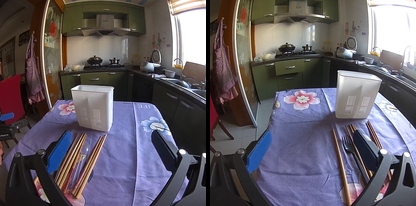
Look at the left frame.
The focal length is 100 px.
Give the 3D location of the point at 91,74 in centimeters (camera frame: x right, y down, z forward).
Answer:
(-18.9, -48.4, 161.3)

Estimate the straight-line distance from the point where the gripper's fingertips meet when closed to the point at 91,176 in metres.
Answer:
0.167

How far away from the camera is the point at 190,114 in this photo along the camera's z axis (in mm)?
462

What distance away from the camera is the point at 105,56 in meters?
2.097

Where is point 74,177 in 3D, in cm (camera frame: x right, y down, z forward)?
(-7.7, 18.9, 18.7)

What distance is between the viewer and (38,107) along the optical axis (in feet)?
4.347

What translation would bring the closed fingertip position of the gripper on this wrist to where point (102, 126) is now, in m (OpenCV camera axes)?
(-0.013, 0.045, 0.213)

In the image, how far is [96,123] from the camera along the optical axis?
34.7 centimetres

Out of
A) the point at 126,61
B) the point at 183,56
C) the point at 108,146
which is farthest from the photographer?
the point at 126,61

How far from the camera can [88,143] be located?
0.304 meters

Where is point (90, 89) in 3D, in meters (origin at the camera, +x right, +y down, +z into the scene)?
(-0.047, -0.051, 0.357)

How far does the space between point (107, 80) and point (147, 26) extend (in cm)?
151.8

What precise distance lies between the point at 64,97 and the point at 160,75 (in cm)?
174.3

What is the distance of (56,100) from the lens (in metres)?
1.532

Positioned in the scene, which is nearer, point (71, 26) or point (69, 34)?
point (71, 26)

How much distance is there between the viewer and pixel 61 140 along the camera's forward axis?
0.295ft

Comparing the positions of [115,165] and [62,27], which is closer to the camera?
[115,165]

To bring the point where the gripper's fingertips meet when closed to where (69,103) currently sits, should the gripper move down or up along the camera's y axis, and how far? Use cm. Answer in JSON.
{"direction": "up", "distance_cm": 3.8}

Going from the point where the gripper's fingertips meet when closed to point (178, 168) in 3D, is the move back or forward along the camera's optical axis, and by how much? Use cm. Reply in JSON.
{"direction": "back", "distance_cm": 8.8}

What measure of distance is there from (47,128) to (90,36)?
7.270 ft

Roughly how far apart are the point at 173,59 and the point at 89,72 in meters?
1.433

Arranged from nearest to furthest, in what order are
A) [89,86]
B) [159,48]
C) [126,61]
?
[89,86]
[159,48]
[126,61]

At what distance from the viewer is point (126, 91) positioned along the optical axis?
1892 mm

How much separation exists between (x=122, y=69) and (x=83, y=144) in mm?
1646

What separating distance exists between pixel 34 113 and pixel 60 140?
2.408 meters

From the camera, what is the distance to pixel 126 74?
5.710 feet

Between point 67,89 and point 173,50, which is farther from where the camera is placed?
point 67,89
